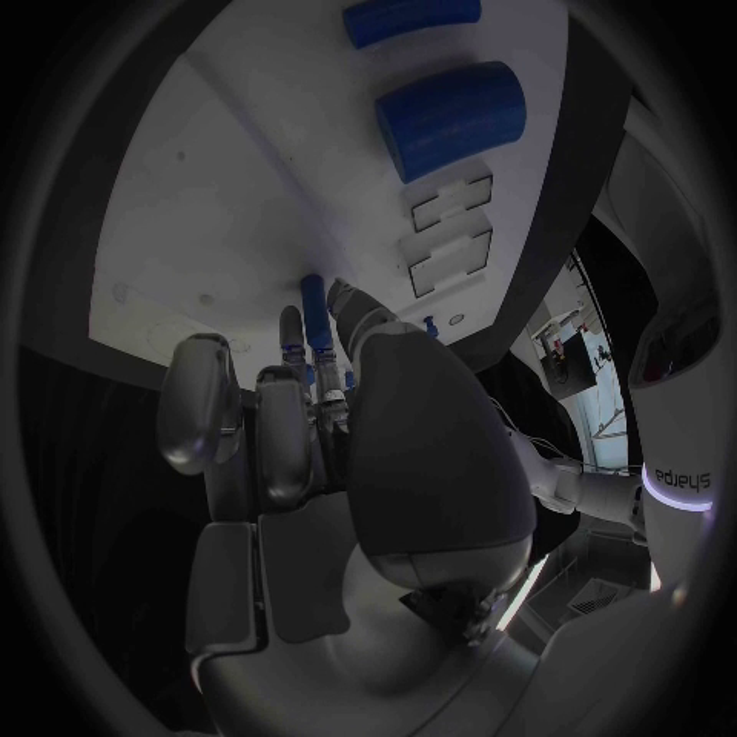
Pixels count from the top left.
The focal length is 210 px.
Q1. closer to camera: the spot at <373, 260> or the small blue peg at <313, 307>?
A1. small blue peg at <313, 307>

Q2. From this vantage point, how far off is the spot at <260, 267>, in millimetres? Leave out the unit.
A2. 110

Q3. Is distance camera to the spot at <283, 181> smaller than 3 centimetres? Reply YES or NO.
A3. NO

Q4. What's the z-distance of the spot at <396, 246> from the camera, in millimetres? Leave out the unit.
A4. 140

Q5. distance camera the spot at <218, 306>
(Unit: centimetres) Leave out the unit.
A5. 12.2

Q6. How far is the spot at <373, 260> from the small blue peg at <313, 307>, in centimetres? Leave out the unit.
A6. 5.6

